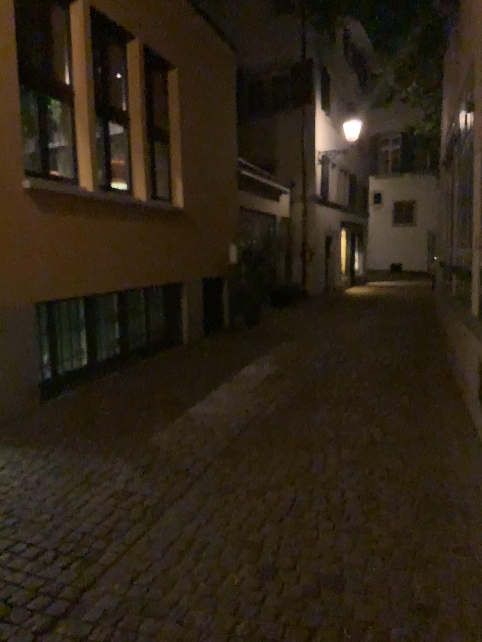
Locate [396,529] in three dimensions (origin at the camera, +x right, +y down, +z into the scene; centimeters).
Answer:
(82, 113, 284)

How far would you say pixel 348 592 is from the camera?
7.73 ft

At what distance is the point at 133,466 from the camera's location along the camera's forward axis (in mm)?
3762

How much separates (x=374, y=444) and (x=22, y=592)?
101 inches

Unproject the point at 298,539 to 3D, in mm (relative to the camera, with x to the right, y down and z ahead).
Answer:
(303, 1162, 2787)

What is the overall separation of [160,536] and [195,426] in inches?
68.1

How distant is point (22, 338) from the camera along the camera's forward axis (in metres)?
4.89

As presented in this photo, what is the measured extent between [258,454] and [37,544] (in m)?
1.66

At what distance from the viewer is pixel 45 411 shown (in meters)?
4.88

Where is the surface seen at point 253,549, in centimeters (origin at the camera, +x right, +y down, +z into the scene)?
(7, 118, 272)

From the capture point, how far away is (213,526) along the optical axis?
295cm

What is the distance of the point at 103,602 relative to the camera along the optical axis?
2381mm

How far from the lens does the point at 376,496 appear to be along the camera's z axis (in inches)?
126

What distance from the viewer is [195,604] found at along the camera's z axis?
2.33m

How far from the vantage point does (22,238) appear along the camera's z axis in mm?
4898

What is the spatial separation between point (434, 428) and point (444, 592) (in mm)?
2112
